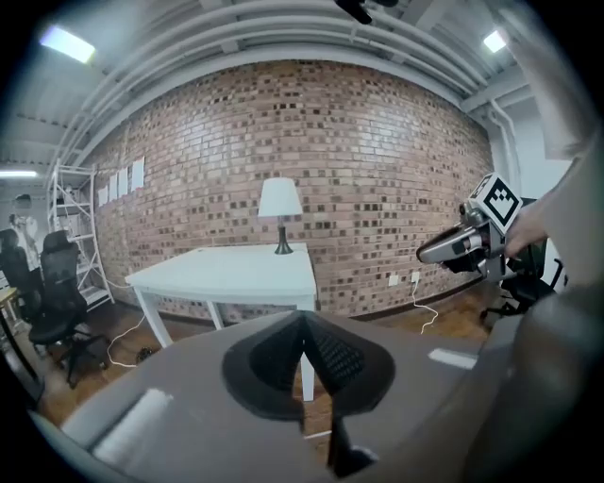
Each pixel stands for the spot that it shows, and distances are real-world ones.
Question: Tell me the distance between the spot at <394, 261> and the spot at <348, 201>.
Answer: 63.3 centimetres or so.

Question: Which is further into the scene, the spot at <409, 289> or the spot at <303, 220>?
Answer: The more distant is the spot at <409, 289>.

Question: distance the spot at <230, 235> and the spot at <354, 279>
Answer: 98.8 centimetres

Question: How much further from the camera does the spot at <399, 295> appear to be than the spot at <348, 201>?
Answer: About 16.3 centimetres.

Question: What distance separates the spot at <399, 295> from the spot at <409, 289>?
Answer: Just about 11.5 centimetres.

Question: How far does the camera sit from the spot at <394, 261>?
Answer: Estimated at 105.1 centimetres.

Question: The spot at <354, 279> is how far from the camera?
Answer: About 105.8 centimetres.

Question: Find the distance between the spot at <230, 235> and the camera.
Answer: It's roughly 95.5 centimetres from the lens.

